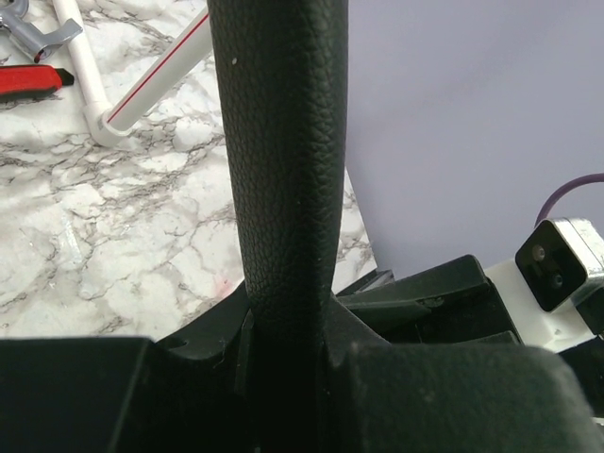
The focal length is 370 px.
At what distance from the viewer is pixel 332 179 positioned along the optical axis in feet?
0.209

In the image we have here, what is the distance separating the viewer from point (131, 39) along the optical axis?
504 mm

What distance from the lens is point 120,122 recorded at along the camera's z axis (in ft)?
1.304

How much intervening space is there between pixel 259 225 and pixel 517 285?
0.690 feet

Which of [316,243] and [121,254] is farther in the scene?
[121,254]

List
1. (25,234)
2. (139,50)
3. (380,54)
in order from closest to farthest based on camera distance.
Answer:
1. (25,234)
2. (139,50)
3. (380,54)

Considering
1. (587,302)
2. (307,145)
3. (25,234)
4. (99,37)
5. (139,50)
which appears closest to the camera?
(307,145)

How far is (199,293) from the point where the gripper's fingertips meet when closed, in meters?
0.383

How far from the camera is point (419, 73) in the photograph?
741 millimetres

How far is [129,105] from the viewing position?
373 millimetres

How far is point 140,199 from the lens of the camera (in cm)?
46.5

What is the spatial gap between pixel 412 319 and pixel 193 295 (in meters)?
0.346

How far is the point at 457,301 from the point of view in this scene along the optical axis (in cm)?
21.6

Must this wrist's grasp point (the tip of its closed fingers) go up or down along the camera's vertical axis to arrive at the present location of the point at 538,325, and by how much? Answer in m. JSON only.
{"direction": "down", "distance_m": 0.035}

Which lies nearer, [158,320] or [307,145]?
[307,145]

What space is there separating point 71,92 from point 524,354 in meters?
0.522

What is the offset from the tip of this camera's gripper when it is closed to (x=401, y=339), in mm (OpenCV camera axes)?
(68, 50, 84)

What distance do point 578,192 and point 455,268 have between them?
57.3 centimetres

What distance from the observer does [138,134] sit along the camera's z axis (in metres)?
0.482

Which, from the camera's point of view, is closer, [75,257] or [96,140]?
[75,257]

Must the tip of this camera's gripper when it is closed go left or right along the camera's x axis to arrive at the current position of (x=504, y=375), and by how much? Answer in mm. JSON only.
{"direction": "right", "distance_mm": 25}

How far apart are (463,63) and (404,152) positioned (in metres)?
0.199

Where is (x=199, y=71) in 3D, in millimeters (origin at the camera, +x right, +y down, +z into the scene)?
(-166, -253, 582)

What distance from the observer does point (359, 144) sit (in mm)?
851

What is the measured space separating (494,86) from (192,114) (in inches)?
21.11

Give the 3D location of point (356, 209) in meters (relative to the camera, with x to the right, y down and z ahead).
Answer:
(0.118, -0.048, 0.843)

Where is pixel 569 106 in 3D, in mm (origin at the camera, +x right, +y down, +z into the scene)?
(441, -208, 608)
